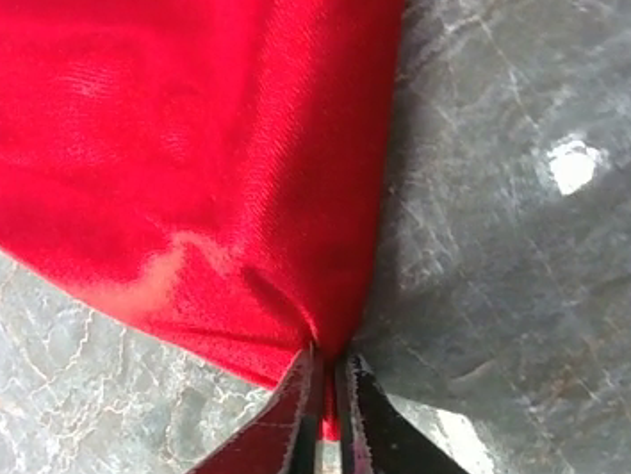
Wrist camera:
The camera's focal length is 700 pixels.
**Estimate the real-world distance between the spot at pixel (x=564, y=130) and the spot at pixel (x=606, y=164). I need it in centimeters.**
Approx. 0.8 centimetres

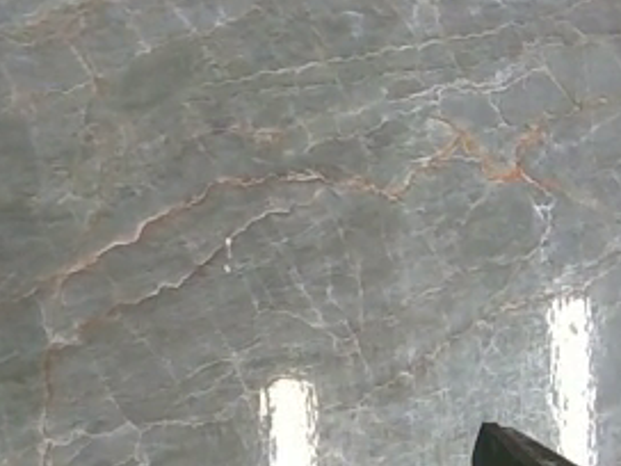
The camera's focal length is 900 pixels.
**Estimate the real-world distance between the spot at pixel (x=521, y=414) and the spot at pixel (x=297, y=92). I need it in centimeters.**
Approx. 15.2 centimetres

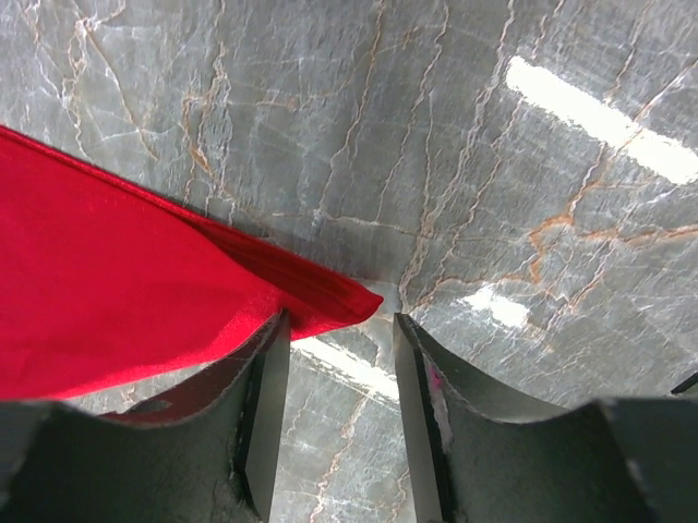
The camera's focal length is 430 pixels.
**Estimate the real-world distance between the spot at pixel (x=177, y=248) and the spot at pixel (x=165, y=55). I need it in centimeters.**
Approx. 6.9 centimetres

